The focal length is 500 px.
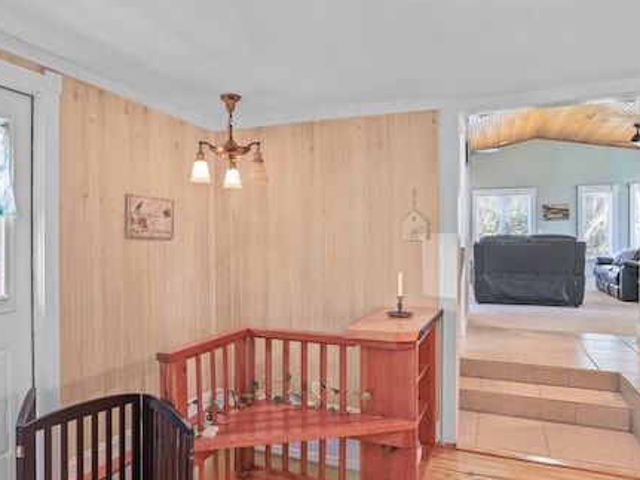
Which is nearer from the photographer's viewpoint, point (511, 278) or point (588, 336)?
point (588, 336)

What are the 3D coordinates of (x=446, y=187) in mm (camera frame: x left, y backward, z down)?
(-840, -3389, -352)

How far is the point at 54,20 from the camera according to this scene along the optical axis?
6.73 ft

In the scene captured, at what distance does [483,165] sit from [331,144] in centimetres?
883

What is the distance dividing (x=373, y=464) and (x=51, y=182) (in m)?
2.28

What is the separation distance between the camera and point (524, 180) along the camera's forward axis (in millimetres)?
11329

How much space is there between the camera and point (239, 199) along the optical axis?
12.8 feet

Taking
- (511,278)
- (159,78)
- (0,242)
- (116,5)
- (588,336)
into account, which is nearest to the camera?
(116,5)

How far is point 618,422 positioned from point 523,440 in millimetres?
742

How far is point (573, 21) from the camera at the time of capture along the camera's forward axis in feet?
7.25

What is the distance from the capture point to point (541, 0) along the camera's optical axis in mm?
2006

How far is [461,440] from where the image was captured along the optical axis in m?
3.41

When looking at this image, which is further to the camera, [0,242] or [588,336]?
[588,336]

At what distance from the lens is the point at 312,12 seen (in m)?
2.07

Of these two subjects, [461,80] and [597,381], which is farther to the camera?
[597,381]

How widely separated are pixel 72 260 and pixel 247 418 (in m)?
1.29

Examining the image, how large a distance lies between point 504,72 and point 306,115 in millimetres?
1401

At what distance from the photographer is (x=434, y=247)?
3.42 metres

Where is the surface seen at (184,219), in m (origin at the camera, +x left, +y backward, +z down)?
(1.00, -3.62, -0.16)

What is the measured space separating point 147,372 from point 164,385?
0.96 meters

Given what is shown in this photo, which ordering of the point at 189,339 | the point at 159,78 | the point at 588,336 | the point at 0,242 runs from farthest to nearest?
the point at 588,336
the point at 189,339
the point at 159,78
the point at 0,242

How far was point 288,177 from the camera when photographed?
376cm

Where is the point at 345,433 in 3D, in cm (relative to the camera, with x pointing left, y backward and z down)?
(-12, -255, 98)
